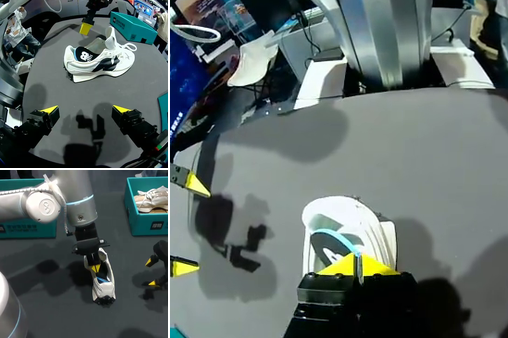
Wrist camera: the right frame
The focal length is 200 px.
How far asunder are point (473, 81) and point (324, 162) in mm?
666

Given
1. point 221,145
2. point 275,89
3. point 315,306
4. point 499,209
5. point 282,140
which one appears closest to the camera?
point 315,306

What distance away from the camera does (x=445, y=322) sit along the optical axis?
15.7 cm

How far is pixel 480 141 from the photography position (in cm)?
25.0

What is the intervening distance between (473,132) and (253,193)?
1.342 feet

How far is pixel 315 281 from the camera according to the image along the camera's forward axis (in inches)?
3.19

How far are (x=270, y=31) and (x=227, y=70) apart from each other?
2019 millimetres

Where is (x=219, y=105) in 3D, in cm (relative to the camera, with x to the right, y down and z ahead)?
(-184.5, -98.6, 247.6)

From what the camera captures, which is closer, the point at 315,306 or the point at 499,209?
the point at 315,306

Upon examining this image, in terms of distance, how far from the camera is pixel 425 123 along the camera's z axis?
29.9 centimetres

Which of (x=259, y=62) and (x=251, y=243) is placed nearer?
(x=251, y=243)

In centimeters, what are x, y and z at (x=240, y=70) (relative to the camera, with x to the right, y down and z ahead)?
(-102.7, -99.8, 161.4)

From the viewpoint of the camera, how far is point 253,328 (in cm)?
22.9

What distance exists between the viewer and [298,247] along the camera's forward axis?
10.75 inches

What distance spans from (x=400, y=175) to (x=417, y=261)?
12.4 centimetres

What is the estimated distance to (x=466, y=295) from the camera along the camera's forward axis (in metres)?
0.165

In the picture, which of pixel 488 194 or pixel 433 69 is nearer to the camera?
pixel 488 194

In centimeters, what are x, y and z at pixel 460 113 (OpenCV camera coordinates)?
(20.7, -10.2, 28.6)

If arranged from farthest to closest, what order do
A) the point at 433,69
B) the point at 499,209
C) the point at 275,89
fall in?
the point at 275,89 → the point at 433,69 → the point at 499,209

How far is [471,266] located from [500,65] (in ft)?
3.868

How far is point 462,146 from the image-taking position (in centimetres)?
25.9

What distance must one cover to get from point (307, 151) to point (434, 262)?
0.274m

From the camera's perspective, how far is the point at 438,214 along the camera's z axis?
0.228 m
